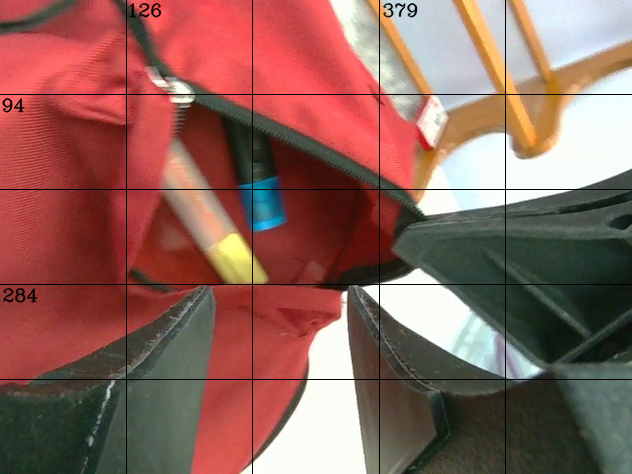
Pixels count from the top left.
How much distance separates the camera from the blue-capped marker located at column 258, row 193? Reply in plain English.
By my estimate, the blue-capped marker located at column 258, row 193 is 27.6 centimetres from the camera.
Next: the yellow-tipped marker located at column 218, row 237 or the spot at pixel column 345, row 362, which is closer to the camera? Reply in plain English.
For the yellow-tipped marker located at column 218, row 237 versus the spot at pixel column 345, row 362, closer to the camera is the yellow-tipped marker located at column 218, row 237.
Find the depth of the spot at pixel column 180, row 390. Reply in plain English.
Looking through the camera, the spot at pixel column 180, row 390 is about 10.1 centimetres away.
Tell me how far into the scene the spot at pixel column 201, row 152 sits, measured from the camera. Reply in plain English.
In camera coordinates, the spot at pixel column 201, row 152 has a depth of 25.8 centimetres.
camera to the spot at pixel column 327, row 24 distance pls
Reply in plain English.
Measured from the camera, the spot at pixel column 327, row 24 is 21.0 centimetres away.
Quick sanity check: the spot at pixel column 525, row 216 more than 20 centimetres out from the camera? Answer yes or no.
no
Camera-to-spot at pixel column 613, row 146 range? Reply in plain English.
From the lens, the spot at pixel column 613, row 146 is about 53.6 centimetres away.
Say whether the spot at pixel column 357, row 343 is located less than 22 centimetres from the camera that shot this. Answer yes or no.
yes
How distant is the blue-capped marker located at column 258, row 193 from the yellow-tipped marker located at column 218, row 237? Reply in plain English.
The distance from the yellow-tipped marker located at column 218, row 237 to the blue-capped marker located at column 258, row 193 is 4.5 centimetres.
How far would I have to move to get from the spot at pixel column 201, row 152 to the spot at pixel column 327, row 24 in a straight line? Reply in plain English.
The spot at pixel column 201, row 152 and the spot at pixel column 327, row 24 sit about 10.4 centimetres from each other.
